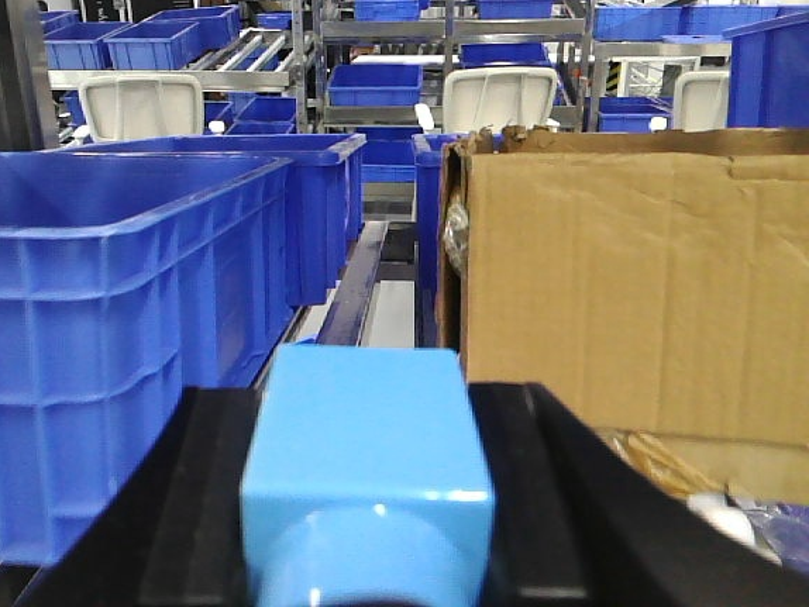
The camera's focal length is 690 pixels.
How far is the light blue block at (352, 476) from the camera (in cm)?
8.2
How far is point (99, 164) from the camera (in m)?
0.703
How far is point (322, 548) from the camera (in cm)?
7.7
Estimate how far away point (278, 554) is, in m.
0.079
